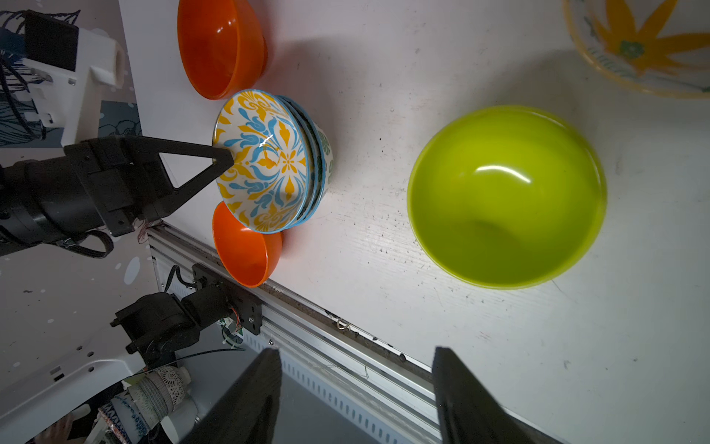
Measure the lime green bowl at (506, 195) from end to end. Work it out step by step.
Real span: about 10.7 cm
Endpoints: (474, 112), (539, 283)
Apparent span = sqrt((539 - 474)^2 + (283 - 112)^2) = 183 px
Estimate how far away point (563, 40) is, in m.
0.166
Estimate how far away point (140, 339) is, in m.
0.340
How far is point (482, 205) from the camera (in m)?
0.205
